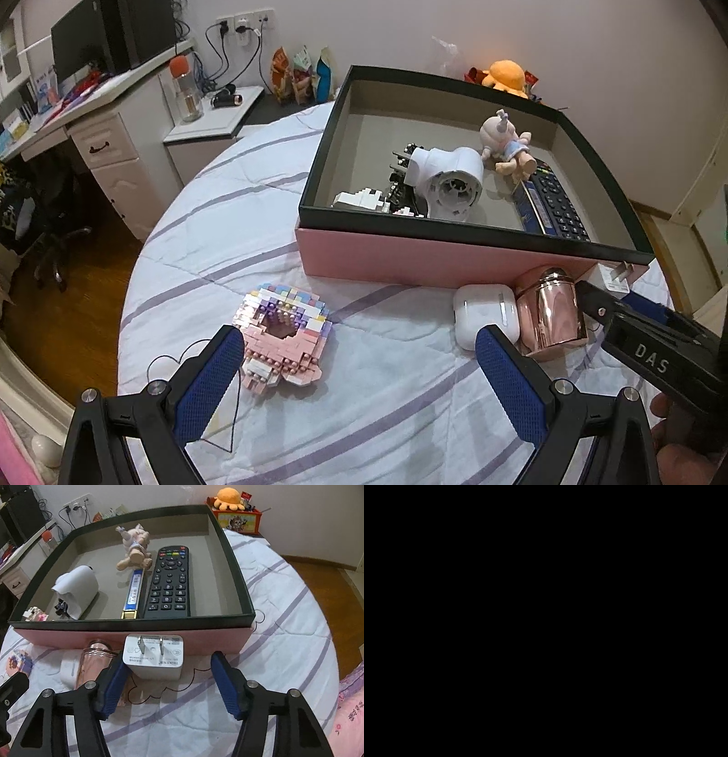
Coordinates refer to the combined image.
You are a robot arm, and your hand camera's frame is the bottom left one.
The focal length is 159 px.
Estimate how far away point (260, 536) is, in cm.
80.4
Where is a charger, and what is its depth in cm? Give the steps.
Pixel: (153, 661)
Edge pixels: (122, 656), (183, 658)
Size in the image = √((183 − 122)² + (658 − 656)²) = 61 px
True size ≈ 4.0 cm
Depth = focal length × true size / size in the image = 159 × 4.0 / 61 = 10.4 cm
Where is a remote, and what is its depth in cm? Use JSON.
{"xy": [170, 582], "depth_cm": 17.2}
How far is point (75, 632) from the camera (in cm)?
11.8
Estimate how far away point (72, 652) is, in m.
0.14
